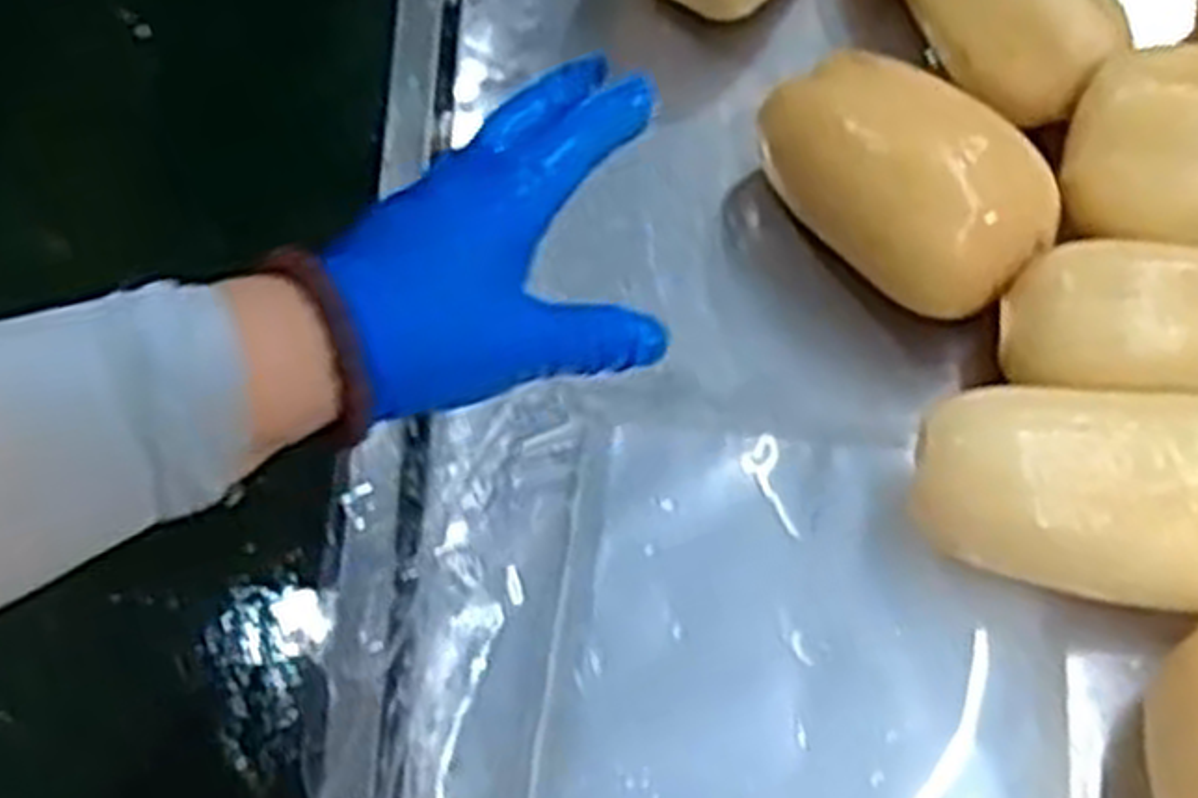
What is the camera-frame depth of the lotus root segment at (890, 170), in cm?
62.8
